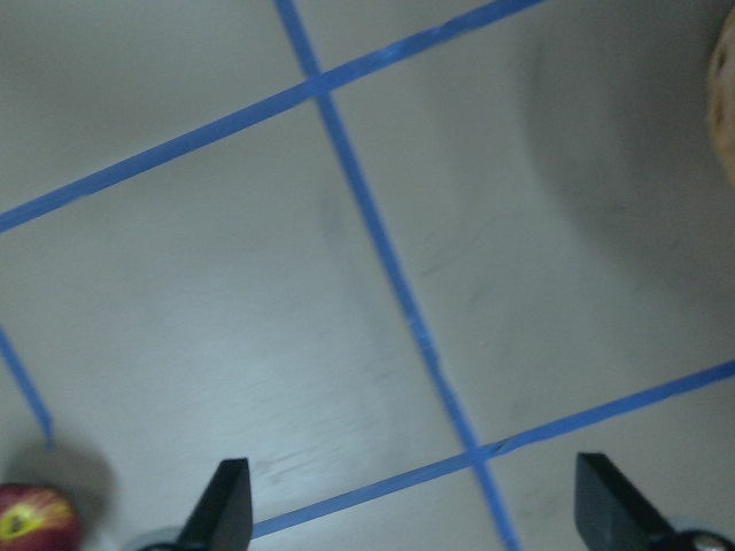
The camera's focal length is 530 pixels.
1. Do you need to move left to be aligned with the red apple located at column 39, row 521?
Yes.
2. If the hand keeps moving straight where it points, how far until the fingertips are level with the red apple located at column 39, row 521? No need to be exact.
Around 16 cm to go.
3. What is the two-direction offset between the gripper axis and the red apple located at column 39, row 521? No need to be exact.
You'd move 22 cm left and 11 cm down.
